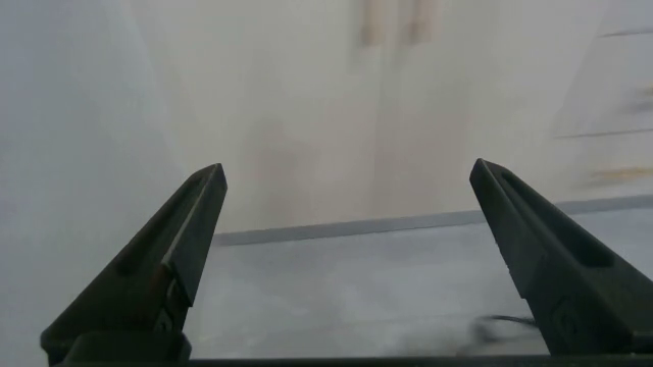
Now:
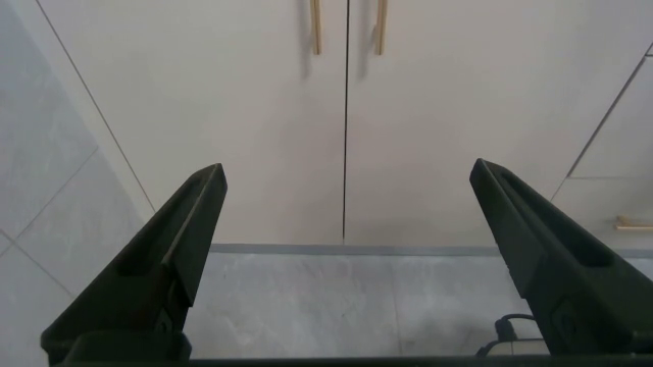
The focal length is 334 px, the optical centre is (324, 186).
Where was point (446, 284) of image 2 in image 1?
[466, 247]
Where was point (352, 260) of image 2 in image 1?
[382, 237]
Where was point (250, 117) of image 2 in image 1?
[314, 105]
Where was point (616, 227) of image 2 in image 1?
[598, 179]
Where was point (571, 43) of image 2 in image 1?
[557, 30]
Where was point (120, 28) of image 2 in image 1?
[219, 35]
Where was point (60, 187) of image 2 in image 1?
[158, 175]
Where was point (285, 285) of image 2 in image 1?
[328, 263]
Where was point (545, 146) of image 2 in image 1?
[541, 114]
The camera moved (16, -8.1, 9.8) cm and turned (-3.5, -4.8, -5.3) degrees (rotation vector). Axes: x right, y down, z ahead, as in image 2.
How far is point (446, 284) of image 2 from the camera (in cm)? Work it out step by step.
Same point in image 1: (466, 247)
Lens distortion: small
Without the rotation = (466, 247) rotated by (3.5, 4.8, 5.3) degrees = (493, 243)
Shift in x = 493 − 446 = 47 px
Pixels from centre = 493 − 324 = 169 px
Depth = (focal length × move right − pixels from centre × move ahead) / shift = (334 × 16 − 169 × 9.8) / 47 = (5344 − 1656.2) / 47 = 3687.8 / 47 = 78.5 cm
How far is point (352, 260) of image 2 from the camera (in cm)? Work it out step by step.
Same point in image 1: (382, 237)
Lens distortion: small
Without the rotation = (382, 237) rotated by (3.5, 4.8, 5.3) degrees = (407, 223)
Shift in x = 407 − 352 = 55 px
Pixels from centre = 407 − 324 = 83 px
Depth = (focal length × move right − pixels from centre × move ahead) / shift = (334 × 16 − 83 × 9.8) / 55 = (5344 − 813.4) / 55 = 4530.6 / 55 = 82.4 cm
